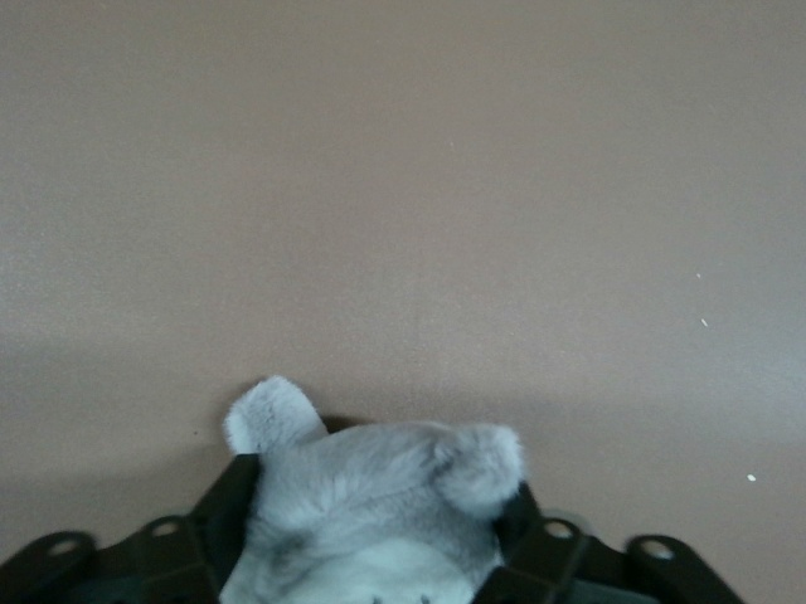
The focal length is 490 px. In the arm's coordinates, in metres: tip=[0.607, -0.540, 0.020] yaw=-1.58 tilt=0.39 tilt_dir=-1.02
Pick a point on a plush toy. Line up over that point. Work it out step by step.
Plush toy: pixel (375, 512)
Spot straight below the gripper: (376, 491)
Error right in the picture ~ -0.007 m
Error up in the picture ~ 0.001 m
Picture right, in the arm's axes = (cos(yaw), sin(yaw)) = (cos(-1.58), sin(-1.58)) = (-0.009, -1.000)
Picture up, in the arm's axes = (-sin(yaw), cos(yaw)) = (1.000, -0.009)
Move = error right * picture right + error up * picture up = -0.007 * (-0.009, -1.000) + 0.001 * (1.000, -0.009) = (0.001, 0.007) m
New position = tip + move = (0.607, -0.540) + (0.001, 0.007) = (0.608, -0.533) m
Length of the move = sqrt(0.001**2 + 0.007**2) = 0.007 m
Lined up before moving (within 0.02 m)? 0.007 < 0.02, so yes
